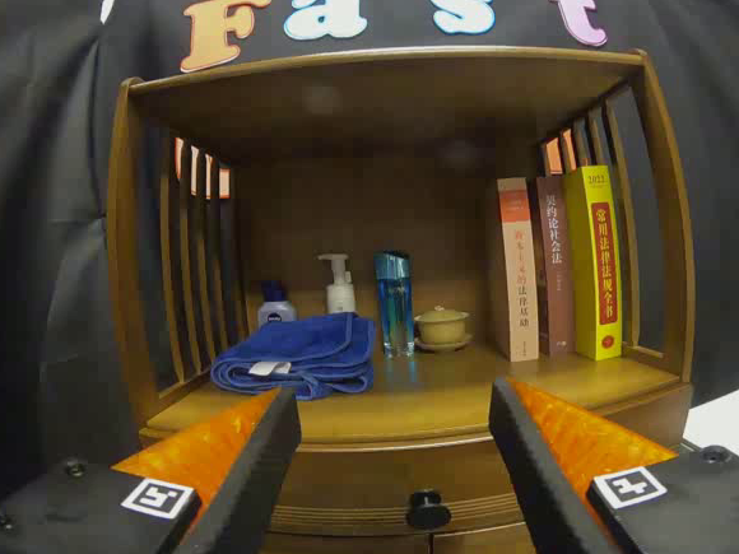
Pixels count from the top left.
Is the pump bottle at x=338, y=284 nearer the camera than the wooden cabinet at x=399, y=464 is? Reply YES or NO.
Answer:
NO
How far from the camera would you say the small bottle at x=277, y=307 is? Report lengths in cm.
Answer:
67.8
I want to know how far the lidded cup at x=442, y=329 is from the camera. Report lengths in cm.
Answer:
63.4
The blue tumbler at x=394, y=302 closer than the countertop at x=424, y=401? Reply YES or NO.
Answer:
NO
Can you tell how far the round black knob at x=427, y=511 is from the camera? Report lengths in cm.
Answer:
31.8
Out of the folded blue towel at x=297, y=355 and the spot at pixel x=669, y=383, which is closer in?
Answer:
spot at pixel x=669, y=383
